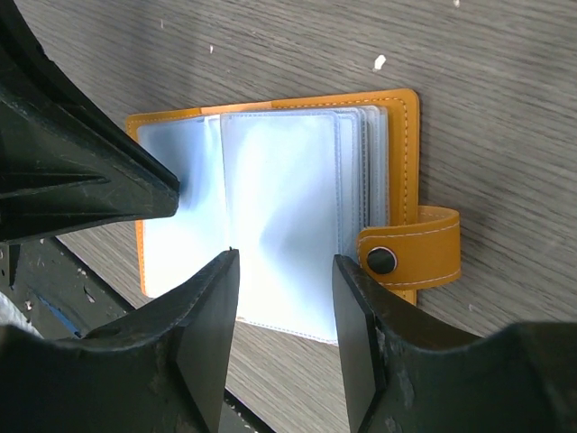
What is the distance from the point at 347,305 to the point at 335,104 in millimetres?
78

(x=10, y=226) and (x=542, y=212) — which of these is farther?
(x=10, y=226)

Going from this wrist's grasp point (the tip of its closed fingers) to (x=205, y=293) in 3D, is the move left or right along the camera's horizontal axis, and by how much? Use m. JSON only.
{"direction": "left", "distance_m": 0.019}

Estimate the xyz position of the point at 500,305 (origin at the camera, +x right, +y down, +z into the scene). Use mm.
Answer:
(73, 31, 133)

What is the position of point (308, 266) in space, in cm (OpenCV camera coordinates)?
(0.8, 2.0, 15.9)

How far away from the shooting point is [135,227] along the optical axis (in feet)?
0.750

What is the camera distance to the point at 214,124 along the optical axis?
172 mm

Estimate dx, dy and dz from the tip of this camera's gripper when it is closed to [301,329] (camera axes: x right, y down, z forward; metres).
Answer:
(0.008, 0.031, 0.018)

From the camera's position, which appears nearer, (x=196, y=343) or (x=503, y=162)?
(x=196, y=343)

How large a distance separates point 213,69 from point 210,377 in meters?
0.135

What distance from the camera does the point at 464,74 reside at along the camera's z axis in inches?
4.88

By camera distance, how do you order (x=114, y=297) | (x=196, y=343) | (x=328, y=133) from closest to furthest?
1. (x=196, y=343)
2. (x=328, y=133)
3. (x=114, y=297)

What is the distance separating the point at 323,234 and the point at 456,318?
0.190 feet

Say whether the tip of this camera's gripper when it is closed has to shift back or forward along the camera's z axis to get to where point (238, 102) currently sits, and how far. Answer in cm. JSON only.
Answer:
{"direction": "forward", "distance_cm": 2.6}

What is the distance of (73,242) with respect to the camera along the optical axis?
285 mm

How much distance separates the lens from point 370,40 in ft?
0.452

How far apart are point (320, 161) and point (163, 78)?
104 millimetres

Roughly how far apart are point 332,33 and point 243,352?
0.161m

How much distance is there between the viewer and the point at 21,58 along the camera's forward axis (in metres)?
0.143

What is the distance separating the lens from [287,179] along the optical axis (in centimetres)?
15.5

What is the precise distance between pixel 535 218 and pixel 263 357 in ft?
0.465

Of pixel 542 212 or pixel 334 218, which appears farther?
pixel 334 218

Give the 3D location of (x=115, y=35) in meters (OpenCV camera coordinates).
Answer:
(-0.093, -0.098, 0.210)

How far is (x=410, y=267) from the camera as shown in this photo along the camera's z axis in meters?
0.126

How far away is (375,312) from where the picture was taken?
87 mm

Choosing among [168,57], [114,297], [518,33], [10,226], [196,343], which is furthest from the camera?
[114,297]

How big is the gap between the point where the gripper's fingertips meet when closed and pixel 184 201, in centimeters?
7.2
